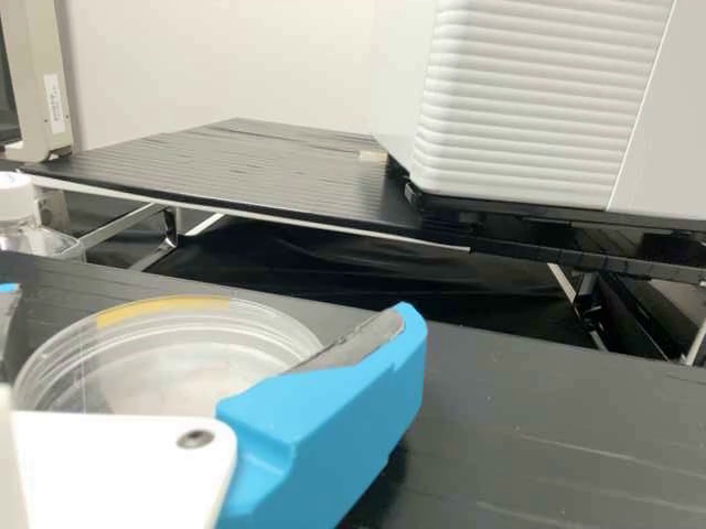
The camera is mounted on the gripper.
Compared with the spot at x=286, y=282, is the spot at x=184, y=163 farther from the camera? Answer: no
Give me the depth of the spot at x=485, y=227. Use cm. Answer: 40.6 cm
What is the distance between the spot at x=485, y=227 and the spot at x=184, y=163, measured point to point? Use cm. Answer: 32.2 cm
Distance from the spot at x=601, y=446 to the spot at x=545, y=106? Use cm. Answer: 20.7 cm
